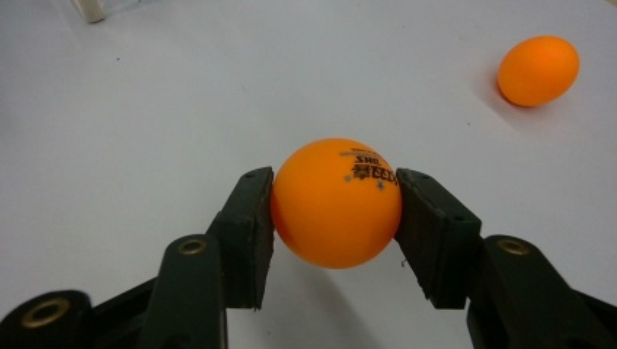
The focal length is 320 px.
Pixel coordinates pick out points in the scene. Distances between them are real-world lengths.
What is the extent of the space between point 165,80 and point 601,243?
25.4cm

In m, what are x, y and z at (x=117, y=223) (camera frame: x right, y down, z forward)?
(-0.089, 0.023, 0.147)

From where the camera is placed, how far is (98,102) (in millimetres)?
175

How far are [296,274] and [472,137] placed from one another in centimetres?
13.0

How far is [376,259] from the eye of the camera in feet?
0.49

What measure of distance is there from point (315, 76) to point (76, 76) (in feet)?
0.46

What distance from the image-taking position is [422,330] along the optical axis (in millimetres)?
137

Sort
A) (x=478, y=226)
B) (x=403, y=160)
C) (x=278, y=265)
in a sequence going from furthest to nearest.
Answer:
(x=403, y=160)
(x=278, y=265)
(x=478, y=226)

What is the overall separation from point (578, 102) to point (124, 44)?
0.970 feet

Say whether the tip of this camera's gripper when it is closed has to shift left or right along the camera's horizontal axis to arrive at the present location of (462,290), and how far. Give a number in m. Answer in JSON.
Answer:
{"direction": "right", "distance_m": 0.027}

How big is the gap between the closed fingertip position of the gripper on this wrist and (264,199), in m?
0.04

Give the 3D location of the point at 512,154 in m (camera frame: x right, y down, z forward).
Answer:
(0.120, -0.011, 0.183)

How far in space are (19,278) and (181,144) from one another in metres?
0.09

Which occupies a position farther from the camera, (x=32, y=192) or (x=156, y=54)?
(x=156, y=54)

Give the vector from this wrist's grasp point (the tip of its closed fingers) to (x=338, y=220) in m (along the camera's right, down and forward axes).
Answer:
(-0.002, 0.004, -0.038)

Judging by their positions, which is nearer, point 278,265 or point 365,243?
point 365,243

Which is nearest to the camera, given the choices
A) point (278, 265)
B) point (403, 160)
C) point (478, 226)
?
point (478, 226)

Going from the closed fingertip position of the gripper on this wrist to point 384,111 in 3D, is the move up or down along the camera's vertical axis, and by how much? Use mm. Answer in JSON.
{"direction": "up", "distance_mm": 44}

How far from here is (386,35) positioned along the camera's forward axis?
0.723 feet

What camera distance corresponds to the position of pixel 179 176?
0.16 m

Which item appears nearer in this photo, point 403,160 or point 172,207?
point 172,207

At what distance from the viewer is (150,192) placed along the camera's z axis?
155mm

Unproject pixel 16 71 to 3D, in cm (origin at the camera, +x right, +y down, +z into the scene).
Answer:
(-16.6, -5.8, 18.0)

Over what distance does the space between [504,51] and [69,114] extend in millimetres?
280

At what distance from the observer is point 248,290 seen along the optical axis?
70mm

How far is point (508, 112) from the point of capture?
0.20 metres

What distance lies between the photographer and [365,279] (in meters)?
0.14
